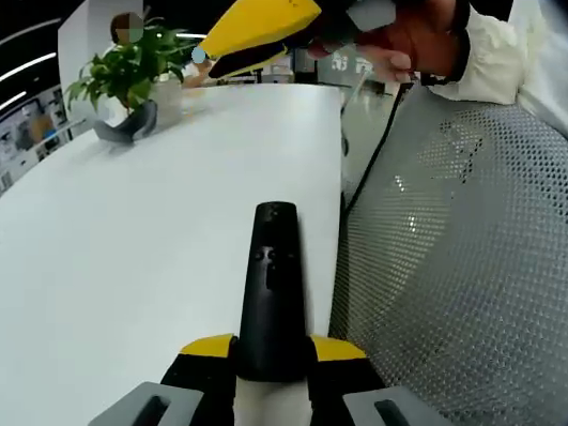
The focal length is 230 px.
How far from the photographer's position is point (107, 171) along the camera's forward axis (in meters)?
0.316

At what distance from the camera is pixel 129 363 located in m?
0.096

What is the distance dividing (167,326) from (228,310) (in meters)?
0.045

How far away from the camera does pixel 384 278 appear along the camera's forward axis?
5.77 inches

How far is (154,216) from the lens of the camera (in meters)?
0.214

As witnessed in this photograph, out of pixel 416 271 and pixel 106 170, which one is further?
pixel 106 170

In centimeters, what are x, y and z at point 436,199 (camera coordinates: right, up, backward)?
(10.4, 1.0, -12.9)

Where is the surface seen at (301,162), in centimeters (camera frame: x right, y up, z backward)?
(2.4, 7.2, -31.5)

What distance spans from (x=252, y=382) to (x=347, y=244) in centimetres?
14.5

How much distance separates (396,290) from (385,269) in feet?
0.068

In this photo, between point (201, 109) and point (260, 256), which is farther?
point (201, 109)

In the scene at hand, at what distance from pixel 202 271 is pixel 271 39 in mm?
158

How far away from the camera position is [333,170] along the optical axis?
0.969 feet

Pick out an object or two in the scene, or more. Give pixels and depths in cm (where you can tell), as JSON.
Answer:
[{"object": "black remote control", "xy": [270, 290], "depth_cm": 12.2}, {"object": "potted plant", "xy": [129, 71], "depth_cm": 37.8}, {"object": "white mesh chair", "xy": [477, 269]}, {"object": "white table", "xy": [113, 269], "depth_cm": 15.6}]

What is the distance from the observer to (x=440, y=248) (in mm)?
113

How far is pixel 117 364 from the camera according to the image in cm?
9.3

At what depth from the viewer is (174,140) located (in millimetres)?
407

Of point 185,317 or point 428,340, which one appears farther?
point 185,317
